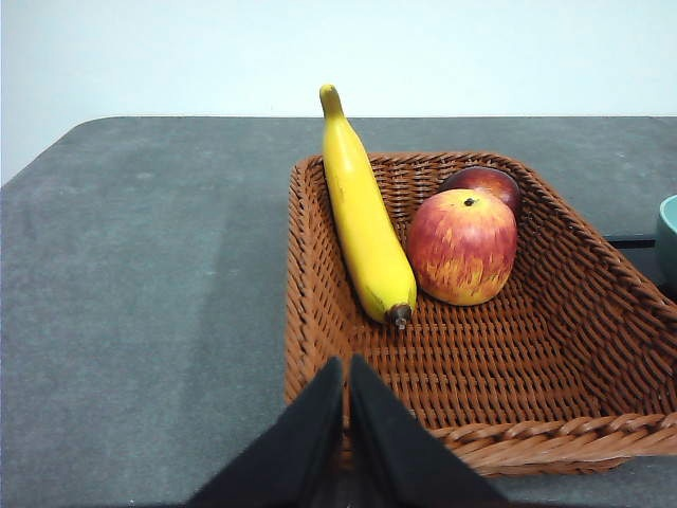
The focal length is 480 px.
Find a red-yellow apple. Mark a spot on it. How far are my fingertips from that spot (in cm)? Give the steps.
Where the fingertips would meet: pixel (350, 370), depth ≈ 12.3 cm
Red-yellow apple: pixel (462, 247), depth ≈ 29.0 cm
Ahead = object depth − fingertip depth = 29.0 − 12.3 = 16.7 cm
Right of the fingertips ≈ 6.9 cm
Down from the fingertips ≈ -3.4 cm
Distance = √(ahead² + right² + down²) = √(16.7² + 6.9² + (-3.4)²) = 18.4 cm
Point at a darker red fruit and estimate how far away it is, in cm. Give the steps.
Location: (487, 183)
Edges: (452, 174), (519, 196)
Span in pixels = √((519 − 452)² + (196 − 174)²) = 71 px
Real span ≈ 5.2 cm
Depth = focal length × real span / span in pixels = 480 × 5.2 / 71 = 35.2 cm
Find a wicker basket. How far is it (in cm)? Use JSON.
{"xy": [592, 319], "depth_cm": 27.8}
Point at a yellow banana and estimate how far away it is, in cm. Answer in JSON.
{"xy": [365, 222], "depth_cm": 32.8}
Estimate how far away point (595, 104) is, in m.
0.782
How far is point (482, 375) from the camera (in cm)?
27.3
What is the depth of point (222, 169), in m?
0.544
